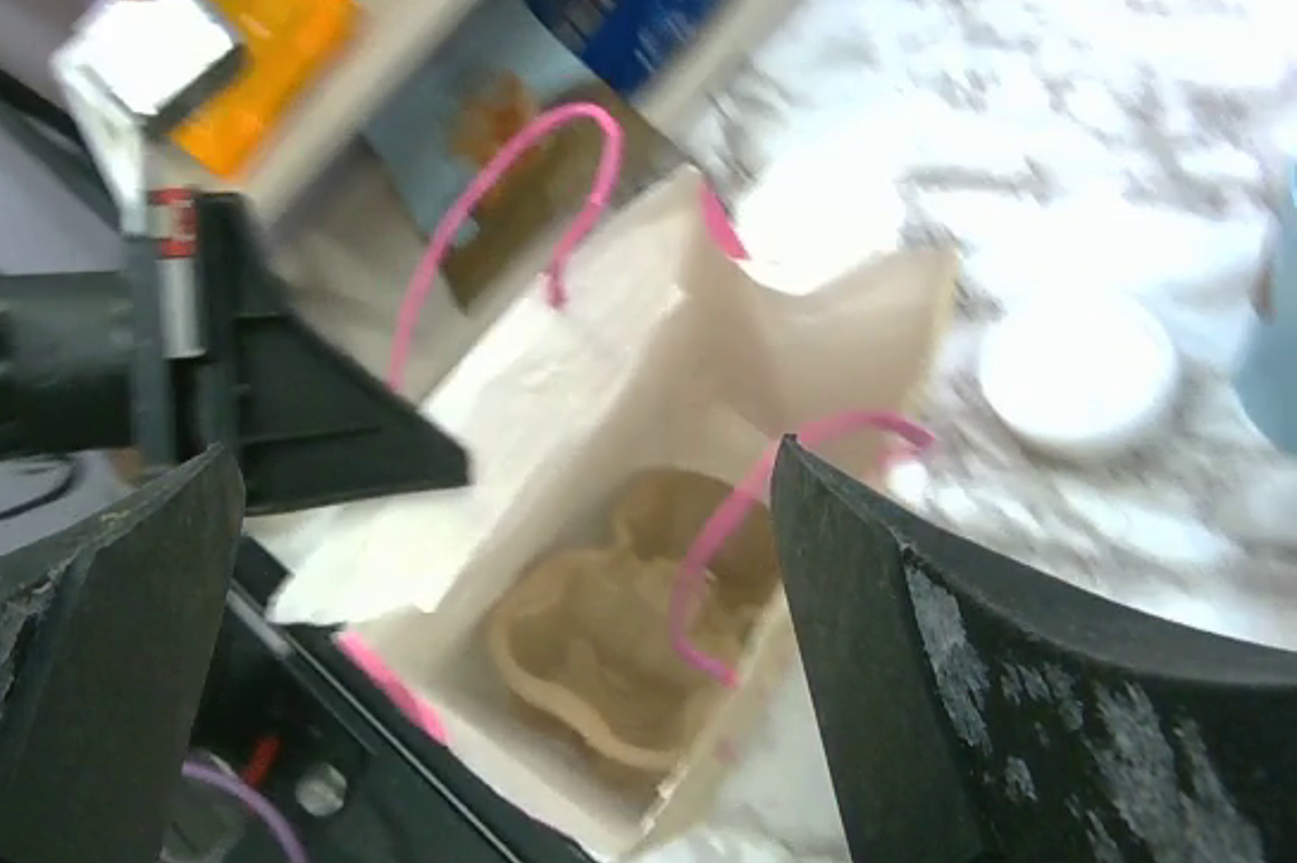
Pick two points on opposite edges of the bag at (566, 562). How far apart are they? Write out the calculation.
True span: about 19.1 cm
Edges: (456, 751), (740, 265)
Span in the image = sqrt((740 - 456)^2 + (751 - 265)^2) = 563 px
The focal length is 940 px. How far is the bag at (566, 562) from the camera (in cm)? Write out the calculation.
Depth = focal length * true span / span in the image = 940 * 19.1 / 563 = 31.9 cm
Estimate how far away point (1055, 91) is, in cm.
60.5
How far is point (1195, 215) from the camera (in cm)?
52.6
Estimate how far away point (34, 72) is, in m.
0.63
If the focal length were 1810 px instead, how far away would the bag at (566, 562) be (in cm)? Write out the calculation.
Depth = focal length * true span / span in the image = 1810 * 19.1 / 563 = 61.4 cm
